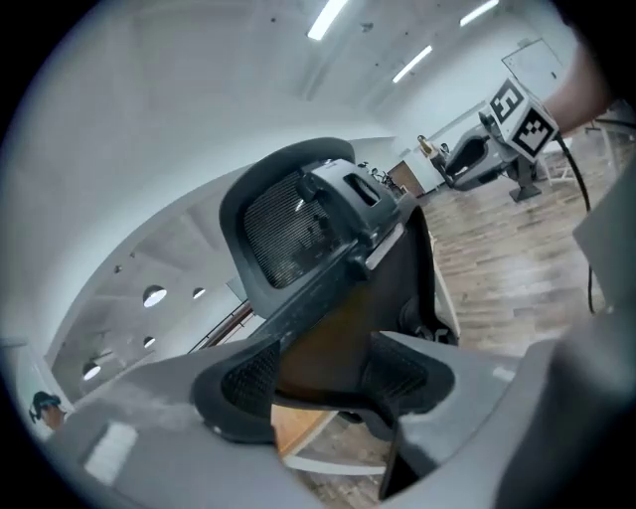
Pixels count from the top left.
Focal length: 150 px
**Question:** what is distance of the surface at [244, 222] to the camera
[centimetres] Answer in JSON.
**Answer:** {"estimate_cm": 19.2}

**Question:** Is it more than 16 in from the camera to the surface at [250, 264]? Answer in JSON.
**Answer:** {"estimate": false}

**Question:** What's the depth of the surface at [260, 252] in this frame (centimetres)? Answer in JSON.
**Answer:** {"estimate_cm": 20.3}

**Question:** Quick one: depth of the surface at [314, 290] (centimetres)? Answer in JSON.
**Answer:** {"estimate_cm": 16.0}

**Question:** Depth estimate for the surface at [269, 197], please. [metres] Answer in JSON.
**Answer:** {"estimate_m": 0.193}

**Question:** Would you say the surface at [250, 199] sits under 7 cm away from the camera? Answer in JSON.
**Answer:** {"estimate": false}

